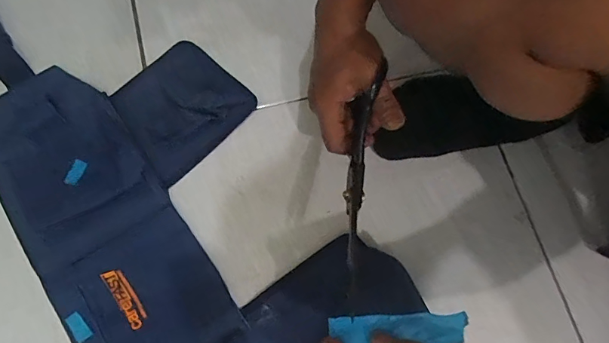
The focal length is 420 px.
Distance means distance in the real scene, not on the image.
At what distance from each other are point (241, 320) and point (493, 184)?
33.1cm

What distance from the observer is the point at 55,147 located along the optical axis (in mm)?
473

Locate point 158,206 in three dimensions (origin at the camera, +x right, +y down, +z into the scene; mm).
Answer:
(-165, 39, 462)

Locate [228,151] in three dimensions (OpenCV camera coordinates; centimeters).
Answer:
(-9.2, -2.3, 50.1)

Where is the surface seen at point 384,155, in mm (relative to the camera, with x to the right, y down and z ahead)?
(94, -18, 510)

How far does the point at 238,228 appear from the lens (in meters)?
0.475

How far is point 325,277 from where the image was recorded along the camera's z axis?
0.451m

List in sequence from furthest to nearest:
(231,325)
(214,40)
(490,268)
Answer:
1. (214,40)
2. (490,268)
3. (231,325)

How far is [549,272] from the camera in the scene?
0.484m

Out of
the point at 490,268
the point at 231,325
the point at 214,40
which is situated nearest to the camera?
the point at 231,325

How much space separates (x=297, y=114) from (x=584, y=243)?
0.356m

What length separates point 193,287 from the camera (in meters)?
0.446

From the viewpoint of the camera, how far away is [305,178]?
1.641ft

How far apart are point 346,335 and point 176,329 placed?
206mm

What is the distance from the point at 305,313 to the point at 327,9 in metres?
0.307

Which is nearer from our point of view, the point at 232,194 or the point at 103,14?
the point at 232,194

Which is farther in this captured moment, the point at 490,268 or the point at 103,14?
the point at 103,14

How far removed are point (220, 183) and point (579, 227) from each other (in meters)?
0.411

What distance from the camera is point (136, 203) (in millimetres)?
460

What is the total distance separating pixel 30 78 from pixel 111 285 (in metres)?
0.277

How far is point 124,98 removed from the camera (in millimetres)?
490

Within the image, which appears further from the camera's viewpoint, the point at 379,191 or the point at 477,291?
the point at 379,191

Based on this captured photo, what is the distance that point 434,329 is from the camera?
1.014 feet
